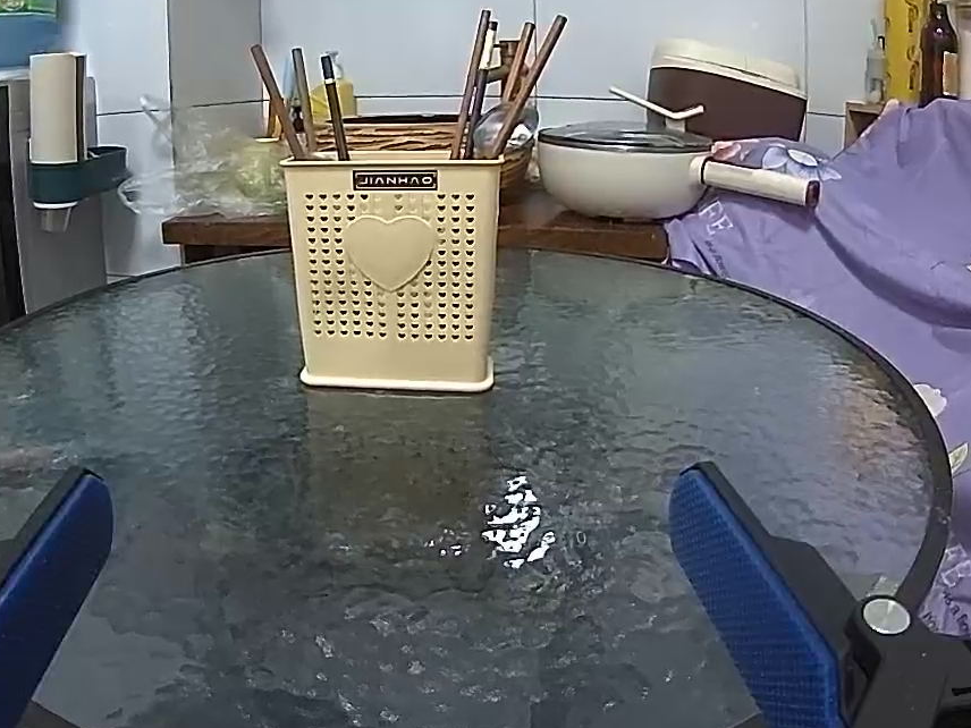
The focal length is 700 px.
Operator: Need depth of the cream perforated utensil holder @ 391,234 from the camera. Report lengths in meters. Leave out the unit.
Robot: 0.444
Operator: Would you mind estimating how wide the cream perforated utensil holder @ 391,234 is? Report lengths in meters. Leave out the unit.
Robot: 0.131
